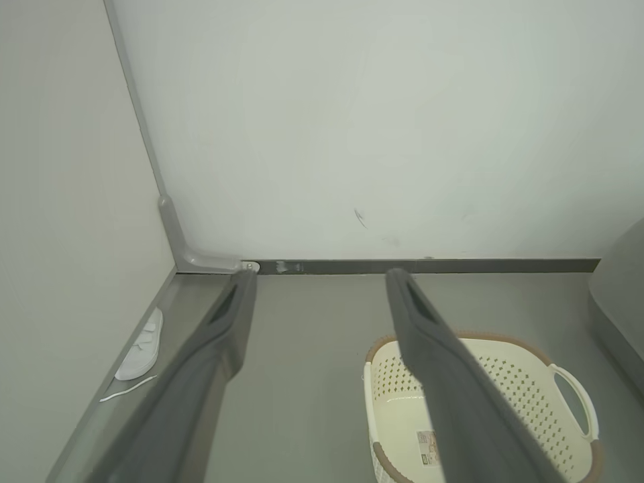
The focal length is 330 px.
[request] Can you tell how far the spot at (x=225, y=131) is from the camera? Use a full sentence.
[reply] The z-distance from the camera to the spot at (x=225, y=131) is 67.3 centimetres.
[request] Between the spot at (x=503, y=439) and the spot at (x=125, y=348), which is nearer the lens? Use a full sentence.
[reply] Of the spot at (x=125, y=348) and the spot at (x=503, y=439), nearest the camera position is the spot at (x=503, y=439).
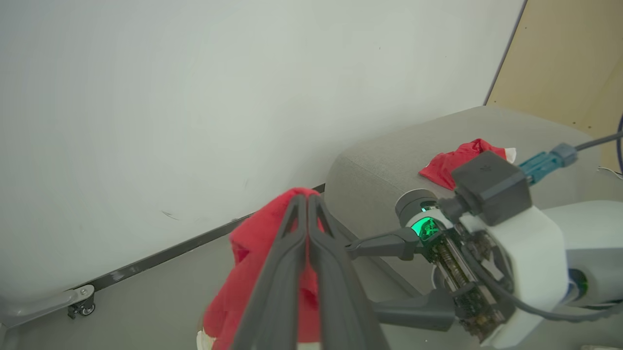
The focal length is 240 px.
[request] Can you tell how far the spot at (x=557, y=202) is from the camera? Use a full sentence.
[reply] The z-distance from the camera to the spot at (x=557, y=202) is 53.4 centimetres.
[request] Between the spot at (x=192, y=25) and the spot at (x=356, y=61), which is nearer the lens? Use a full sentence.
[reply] Of the spot at (x=356, y=61) and the spot at (x=192, y=25), nearest the camera position is the spot at (x=192, y=25).
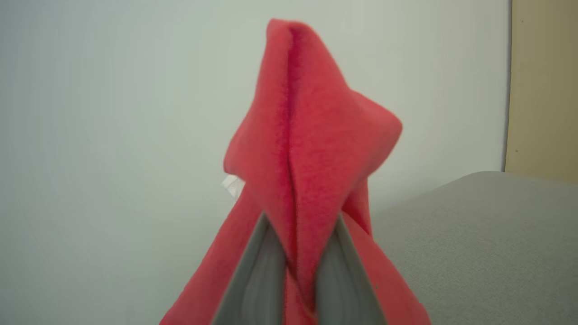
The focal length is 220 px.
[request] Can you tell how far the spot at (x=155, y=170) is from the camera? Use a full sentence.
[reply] The z-distance from the camera to the spot at (x=155, y=170) is 57.8 centimetres.
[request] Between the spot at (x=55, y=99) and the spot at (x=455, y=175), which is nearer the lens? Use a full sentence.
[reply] Of the spot at (x=455, y=175) and the spot at (x=55, y=99), nearest the camera position is the spot at (x=55, y=99).
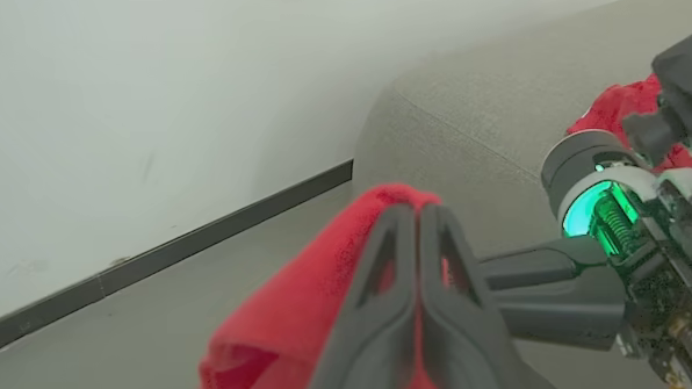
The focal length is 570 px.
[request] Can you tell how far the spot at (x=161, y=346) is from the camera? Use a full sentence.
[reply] The z-distance from the camera to the spot at (x=161, y=346) is 82.1 centimetres.
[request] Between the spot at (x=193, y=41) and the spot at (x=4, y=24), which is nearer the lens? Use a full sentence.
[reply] Of the spot at (x=4, y=24) and the spot at (x=193, y=41), nearest the camera position is the spot at (x=4, y=24).
